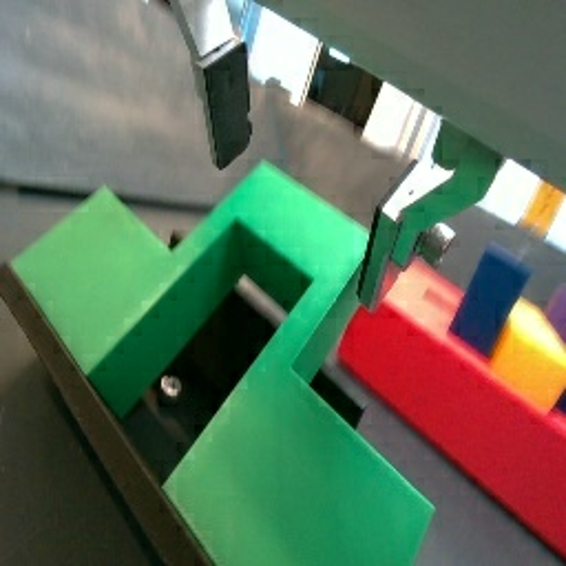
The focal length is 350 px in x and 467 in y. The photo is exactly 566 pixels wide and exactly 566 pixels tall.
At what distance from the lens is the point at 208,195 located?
430 mm

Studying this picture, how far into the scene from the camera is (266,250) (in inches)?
5.52

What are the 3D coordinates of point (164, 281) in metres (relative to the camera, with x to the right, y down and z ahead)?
(-0.042, 0.000, 0.130)

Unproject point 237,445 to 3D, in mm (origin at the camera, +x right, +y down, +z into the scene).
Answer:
(-11, 36, 101)

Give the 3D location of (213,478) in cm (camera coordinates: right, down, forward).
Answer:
(-1.8, 4.2, 9.7)

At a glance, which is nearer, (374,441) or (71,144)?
(374,441)

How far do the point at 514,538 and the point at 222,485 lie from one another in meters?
0.20

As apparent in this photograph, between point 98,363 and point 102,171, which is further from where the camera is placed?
point 102,171

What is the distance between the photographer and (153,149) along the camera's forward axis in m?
0.37

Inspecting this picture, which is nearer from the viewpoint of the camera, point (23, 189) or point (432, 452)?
point (432, 452)

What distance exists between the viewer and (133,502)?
3.35 inches

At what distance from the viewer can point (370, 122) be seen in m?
0.65

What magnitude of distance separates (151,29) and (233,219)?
35.6 cm

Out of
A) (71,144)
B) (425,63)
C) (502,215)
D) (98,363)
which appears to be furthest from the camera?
(502,215)

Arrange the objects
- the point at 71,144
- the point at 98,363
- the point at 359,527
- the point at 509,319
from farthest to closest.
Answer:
1. the point at 71,144
2. the point at 509,319
3. the point at 98,363
4. the point at 359,527

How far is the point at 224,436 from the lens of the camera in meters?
0.10

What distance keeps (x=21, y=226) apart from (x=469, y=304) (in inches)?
12.47

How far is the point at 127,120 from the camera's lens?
1.134ft

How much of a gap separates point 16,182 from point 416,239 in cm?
28.1

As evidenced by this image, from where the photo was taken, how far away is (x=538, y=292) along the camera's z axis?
45.5 centimetres

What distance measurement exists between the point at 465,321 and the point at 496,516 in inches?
3.83

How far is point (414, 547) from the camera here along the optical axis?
89 millimetres

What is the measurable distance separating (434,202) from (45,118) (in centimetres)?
30.8
